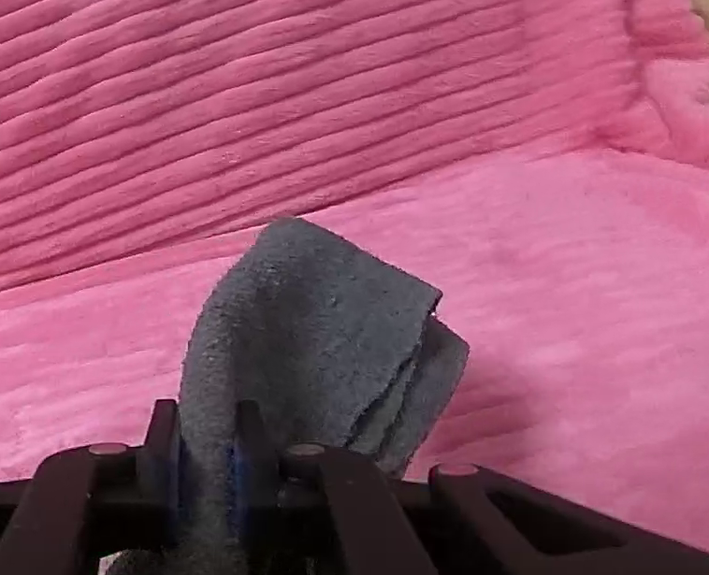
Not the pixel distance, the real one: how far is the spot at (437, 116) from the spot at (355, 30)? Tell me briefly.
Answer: Approximately 9.0 cm.
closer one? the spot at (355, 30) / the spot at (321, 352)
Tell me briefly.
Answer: I'd say the spot at (321, 352).
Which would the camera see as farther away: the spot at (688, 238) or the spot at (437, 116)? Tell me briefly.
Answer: The spot at (437, 116) is the more distant one.
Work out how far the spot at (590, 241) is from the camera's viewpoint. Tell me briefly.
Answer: About 40.4 cm.
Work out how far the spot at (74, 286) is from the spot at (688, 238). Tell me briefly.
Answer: They're about 41.4 cm apart.
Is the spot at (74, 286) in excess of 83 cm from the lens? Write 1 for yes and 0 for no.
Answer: 0
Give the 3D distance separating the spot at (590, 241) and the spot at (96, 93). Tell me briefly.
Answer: roughly 33.7 cm
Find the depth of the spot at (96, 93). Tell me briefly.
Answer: Somewhere near 44.0 cm.
